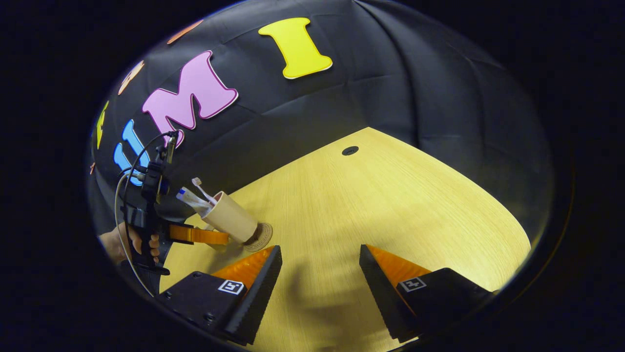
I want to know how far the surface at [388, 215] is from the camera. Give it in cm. 21.9 centimetres.
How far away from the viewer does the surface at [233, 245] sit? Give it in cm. 32.3 centimetres.
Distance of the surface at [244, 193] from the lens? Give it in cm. 55.8 centimetres.
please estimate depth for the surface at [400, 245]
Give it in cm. 16.8 centimetres.
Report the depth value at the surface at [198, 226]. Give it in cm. 51.7 centimetres.
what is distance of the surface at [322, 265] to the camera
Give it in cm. 19.7 centimetres.
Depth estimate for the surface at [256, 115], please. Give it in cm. 44.0 centimetres.
